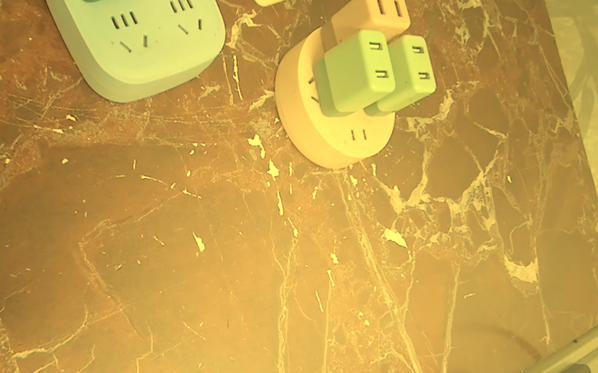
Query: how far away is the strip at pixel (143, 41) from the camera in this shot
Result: 246 millimeters
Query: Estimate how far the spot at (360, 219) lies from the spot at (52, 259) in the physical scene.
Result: 245 millimeters
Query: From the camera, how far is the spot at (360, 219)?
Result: 376 millimeters
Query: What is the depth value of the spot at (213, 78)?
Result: 312 millimeters
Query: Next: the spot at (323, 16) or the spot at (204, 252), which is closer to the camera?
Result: The spot at (204, 252)
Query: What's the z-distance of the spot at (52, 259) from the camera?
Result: 213 millimeters
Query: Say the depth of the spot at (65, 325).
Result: 210 millimeters
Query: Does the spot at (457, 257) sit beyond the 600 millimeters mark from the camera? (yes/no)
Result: No
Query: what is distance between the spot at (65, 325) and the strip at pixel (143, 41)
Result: 161 millimeters
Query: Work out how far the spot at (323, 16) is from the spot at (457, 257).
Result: 244 millimeters
